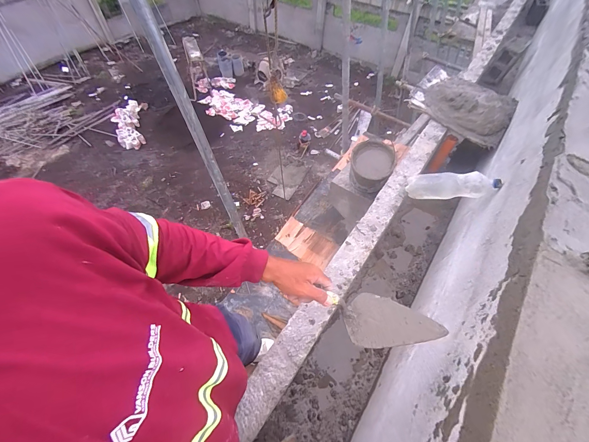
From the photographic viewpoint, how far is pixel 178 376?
27.1 centimetres

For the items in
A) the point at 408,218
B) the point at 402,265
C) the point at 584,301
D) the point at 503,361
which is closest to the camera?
the point at 503,361

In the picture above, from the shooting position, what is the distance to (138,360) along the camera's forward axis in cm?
22.4

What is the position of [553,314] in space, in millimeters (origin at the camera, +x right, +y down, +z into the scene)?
(380, 137, 401)

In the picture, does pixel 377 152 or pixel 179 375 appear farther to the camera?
pixel 377 152

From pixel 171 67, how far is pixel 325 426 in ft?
3.996

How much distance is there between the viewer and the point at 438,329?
1.604ft

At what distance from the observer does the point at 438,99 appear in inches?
56.36

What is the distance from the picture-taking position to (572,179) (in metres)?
0.553

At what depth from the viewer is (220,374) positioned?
1.272 feet

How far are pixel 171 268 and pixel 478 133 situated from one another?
147.6cm

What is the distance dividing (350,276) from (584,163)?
1.982 ft

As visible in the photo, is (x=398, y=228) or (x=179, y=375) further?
(x=398, y=228)

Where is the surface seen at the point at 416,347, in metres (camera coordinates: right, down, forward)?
(0.343, 0.356, 0.772)

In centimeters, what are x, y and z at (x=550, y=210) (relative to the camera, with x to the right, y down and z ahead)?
(48.0, -2.0, 51.3)

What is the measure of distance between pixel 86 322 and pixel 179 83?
858 millimetres

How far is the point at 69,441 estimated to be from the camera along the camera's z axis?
0.553 ft

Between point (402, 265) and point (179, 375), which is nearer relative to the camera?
point (179, 375)

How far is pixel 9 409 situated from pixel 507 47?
287.6 cm

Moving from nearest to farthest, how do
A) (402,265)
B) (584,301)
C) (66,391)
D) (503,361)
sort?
(66,391)
(503,361)
(584,301)
(402,265)

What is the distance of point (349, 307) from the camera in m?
0.555

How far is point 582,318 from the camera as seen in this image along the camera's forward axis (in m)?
0.401

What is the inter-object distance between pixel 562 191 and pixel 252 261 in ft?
2.025
